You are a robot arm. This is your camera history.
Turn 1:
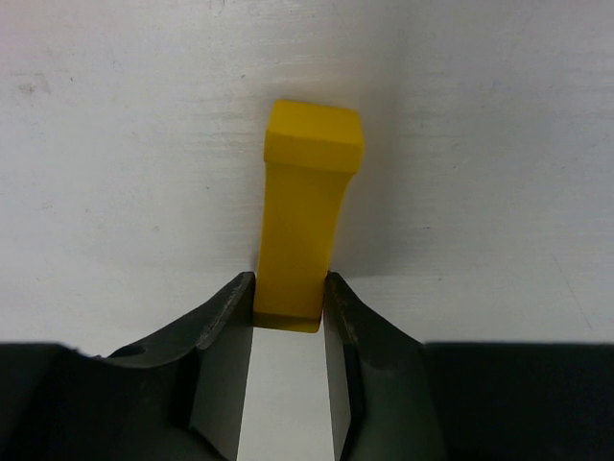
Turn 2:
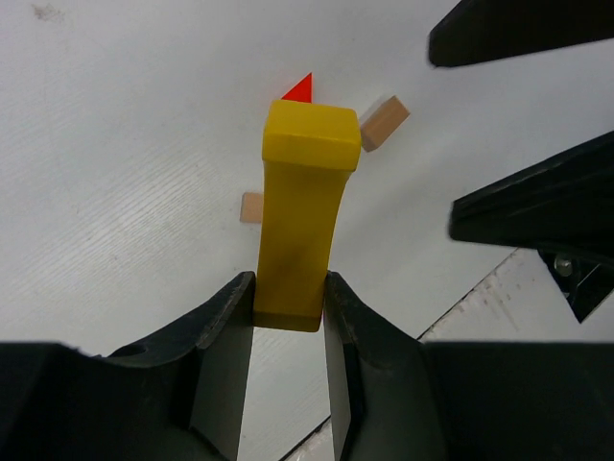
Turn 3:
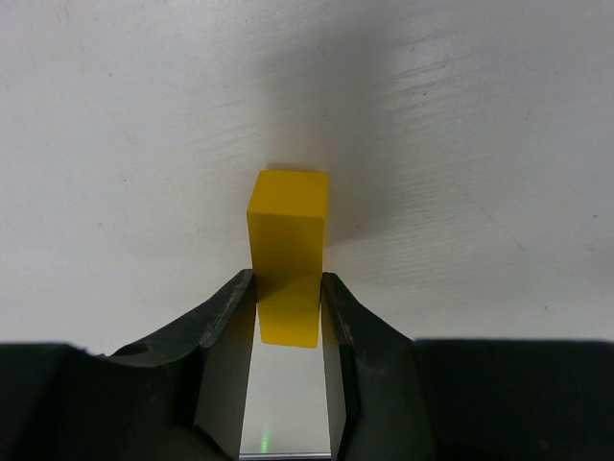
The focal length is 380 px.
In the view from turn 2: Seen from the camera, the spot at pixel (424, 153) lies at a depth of thirty-nine centimetres.
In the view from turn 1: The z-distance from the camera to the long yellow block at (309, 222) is eleven centimetres.
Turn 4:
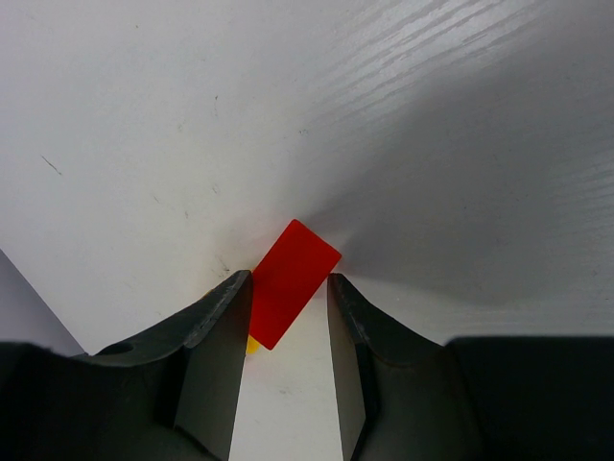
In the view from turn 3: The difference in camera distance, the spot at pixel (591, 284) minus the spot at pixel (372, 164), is three centimetres.
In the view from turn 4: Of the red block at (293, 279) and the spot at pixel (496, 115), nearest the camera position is the spot at pixel (496, 115).
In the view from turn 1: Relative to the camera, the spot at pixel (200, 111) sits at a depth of twelve centimetres.
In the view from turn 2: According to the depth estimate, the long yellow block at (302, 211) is eleven centimetres from the camera.
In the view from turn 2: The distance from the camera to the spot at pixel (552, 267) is forty-three centimetres.
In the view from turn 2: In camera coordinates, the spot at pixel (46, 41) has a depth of thirty centimetres.
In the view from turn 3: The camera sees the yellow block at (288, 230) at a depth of twelve centimetres.
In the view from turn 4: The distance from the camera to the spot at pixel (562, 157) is ten centimetres.
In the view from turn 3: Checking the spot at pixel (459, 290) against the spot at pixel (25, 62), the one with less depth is the spot at pixel (25, 62).
